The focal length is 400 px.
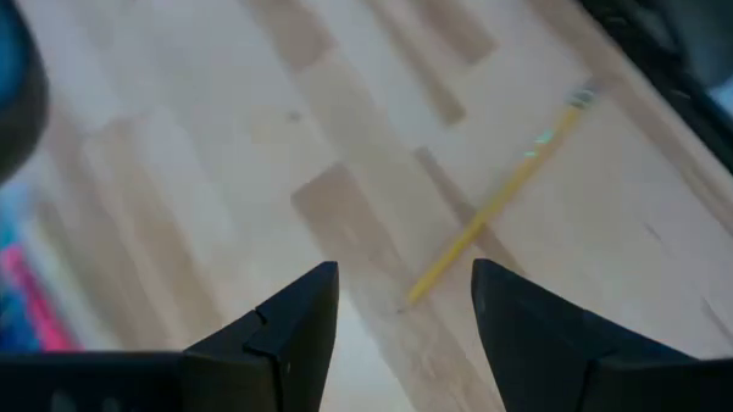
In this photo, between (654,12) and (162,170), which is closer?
(654,12)

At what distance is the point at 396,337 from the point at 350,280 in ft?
0.157

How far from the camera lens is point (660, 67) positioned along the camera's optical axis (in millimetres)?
240

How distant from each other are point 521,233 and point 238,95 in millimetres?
231

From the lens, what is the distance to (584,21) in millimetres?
254

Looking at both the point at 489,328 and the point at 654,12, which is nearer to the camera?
the point at 489,328

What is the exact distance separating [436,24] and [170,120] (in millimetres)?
220

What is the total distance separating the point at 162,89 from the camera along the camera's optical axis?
32.7cm

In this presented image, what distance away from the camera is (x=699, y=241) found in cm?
22.4

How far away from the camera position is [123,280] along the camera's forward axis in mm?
313

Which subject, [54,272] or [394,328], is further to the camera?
[54,272]

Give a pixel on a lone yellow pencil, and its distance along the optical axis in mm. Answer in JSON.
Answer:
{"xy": [497, 207], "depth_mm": 253}

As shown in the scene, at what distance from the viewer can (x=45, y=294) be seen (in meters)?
0.304

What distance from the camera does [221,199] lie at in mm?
301

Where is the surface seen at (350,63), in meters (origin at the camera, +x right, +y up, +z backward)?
(-0.011, 0.104, -0.290)

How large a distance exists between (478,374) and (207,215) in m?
0.223

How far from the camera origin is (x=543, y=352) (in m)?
0.069

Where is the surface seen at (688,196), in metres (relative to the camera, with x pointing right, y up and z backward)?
(0.190, 0.005, -0.228)
